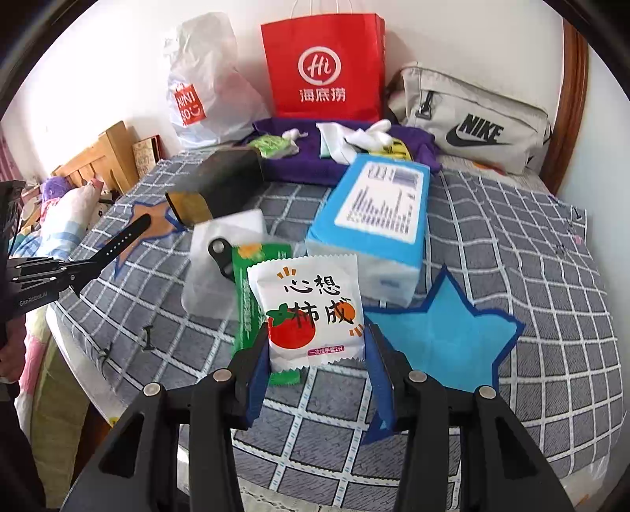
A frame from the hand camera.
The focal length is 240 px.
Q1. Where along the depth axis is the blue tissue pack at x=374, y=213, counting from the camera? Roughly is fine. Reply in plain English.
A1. The camera is 192 millimeters from the blue tissue pack at x=374, y=213.

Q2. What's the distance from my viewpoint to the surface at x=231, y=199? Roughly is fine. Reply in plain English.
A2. I'd estimate 281 millimeters.

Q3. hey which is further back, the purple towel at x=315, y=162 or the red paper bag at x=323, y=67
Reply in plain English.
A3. That would be the red paper bag.

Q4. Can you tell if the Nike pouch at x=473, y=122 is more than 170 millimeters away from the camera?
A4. Yes

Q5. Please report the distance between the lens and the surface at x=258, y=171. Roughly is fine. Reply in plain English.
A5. The camera is 316 millimeters from the surface at x=258, y=171.

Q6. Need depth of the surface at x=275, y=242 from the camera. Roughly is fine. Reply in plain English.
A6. 222 millimeters or so.

